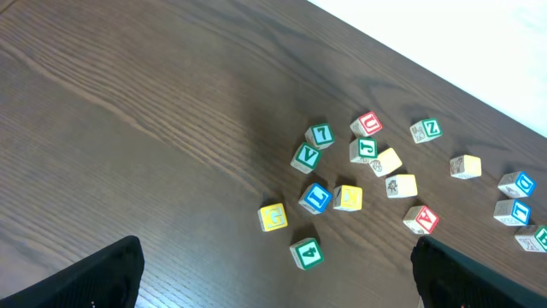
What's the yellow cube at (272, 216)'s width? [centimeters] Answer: About 3 cm.
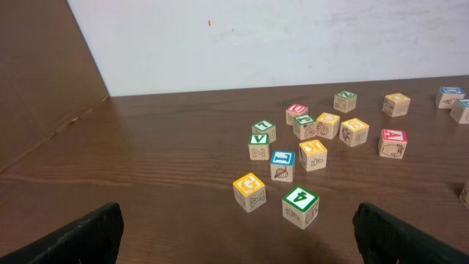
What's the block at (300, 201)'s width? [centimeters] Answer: About 4 cm.
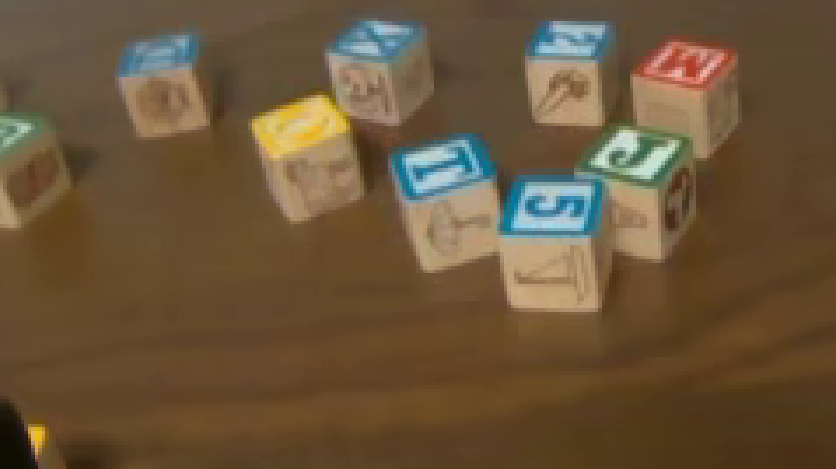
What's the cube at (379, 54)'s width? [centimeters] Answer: About 4 cm.
